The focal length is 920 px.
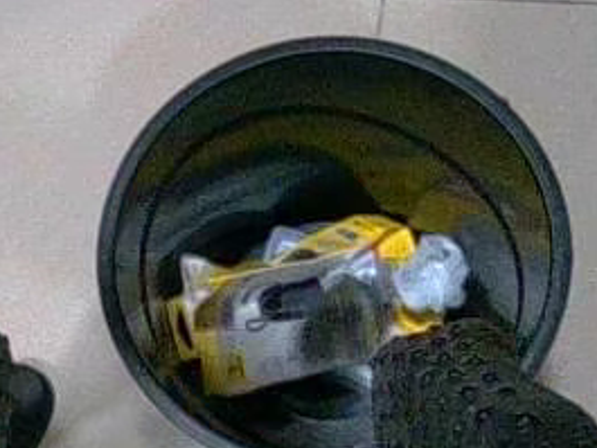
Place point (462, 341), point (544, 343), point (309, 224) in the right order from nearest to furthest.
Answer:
point (462, 341) → point (544, 343) → point (309, 224)

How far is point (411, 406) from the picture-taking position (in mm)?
96

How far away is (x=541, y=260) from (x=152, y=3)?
44.1cm

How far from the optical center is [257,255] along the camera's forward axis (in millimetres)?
692

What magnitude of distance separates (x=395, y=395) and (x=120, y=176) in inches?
16.94

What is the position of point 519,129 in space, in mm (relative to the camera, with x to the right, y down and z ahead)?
(116, -50, 519)

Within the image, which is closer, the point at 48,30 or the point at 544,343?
the point at 544,343

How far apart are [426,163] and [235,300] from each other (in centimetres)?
15.7

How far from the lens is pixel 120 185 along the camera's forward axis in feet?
1.69

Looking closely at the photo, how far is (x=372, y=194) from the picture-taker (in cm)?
68.1

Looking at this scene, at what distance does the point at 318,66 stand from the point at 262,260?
195mm

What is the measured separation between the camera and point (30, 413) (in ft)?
2.21

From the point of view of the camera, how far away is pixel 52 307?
2.353 feet

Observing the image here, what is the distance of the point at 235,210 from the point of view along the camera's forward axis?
66.0 cm

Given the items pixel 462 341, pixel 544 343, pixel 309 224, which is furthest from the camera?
pixel 309 224

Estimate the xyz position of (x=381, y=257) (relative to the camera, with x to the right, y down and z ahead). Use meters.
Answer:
(0.056, 0.024, 0.655)

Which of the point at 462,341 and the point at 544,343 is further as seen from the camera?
the point at 544,343

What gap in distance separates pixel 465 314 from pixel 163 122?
0.26 meters

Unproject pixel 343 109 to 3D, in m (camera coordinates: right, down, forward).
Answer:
(0.026, -0.072, 0.591)

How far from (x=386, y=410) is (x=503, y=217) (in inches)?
19.23

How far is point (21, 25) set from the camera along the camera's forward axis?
0.81 meters

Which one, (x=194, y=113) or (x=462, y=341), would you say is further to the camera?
(x=194, y=113)

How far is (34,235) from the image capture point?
29.08 inches
